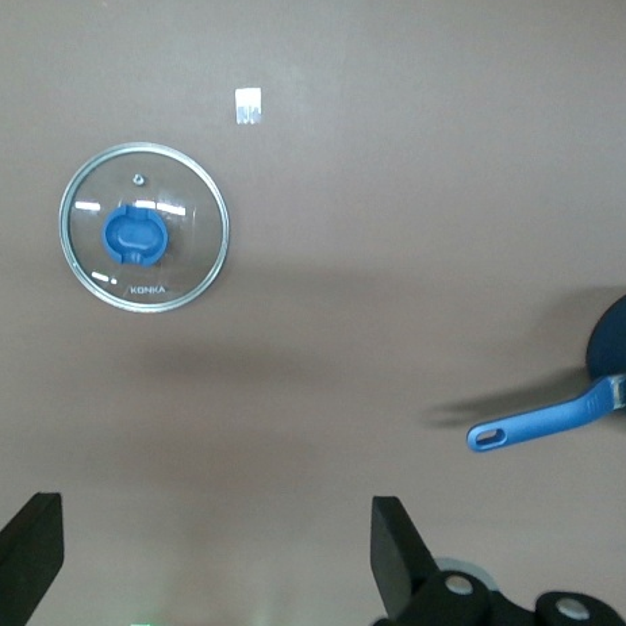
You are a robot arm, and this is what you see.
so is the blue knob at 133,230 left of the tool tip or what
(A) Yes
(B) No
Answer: A
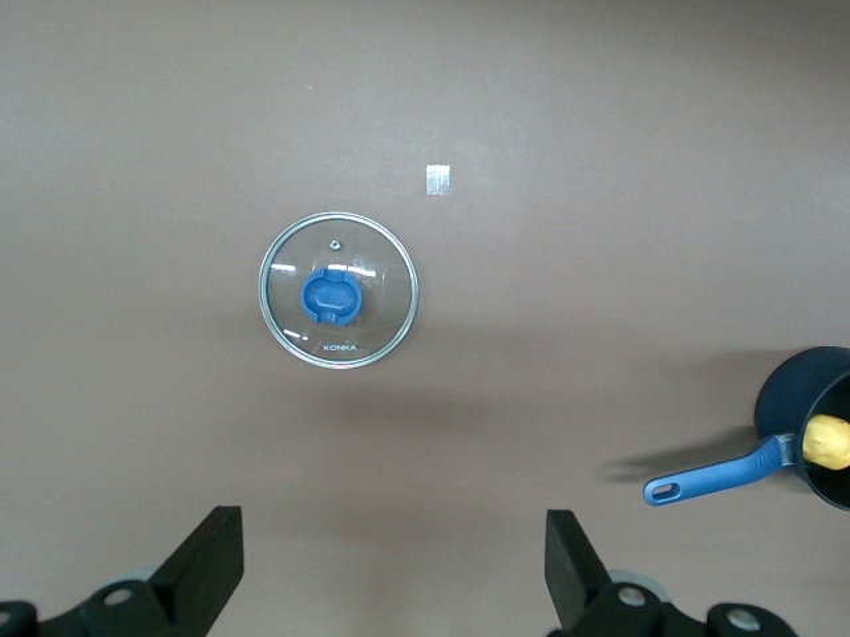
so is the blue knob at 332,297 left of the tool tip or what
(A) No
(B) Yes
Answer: B
